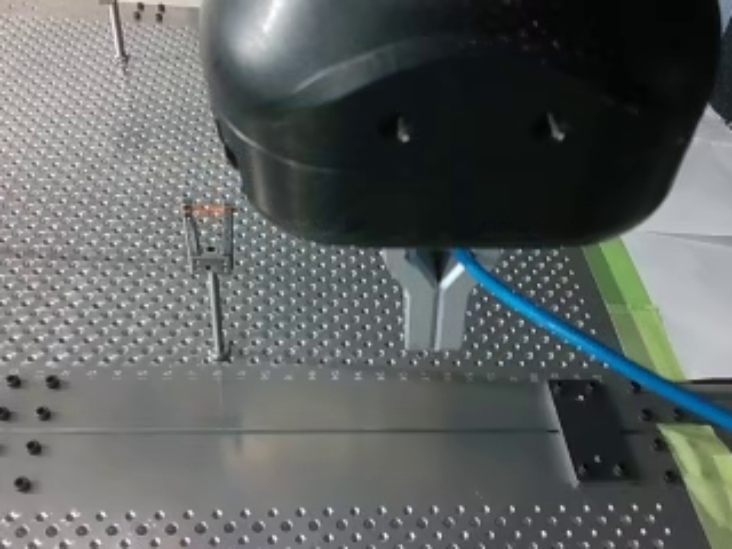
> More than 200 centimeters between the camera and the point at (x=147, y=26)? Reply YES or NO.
NO.
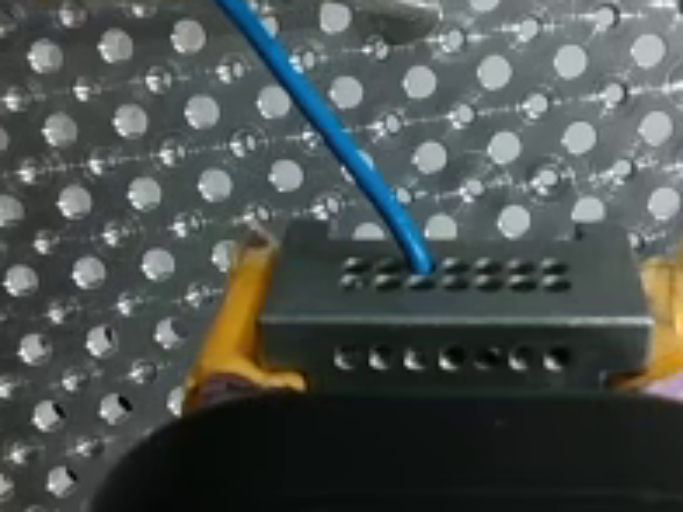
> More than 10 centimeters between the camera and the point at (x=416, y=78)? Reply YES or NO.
YES.
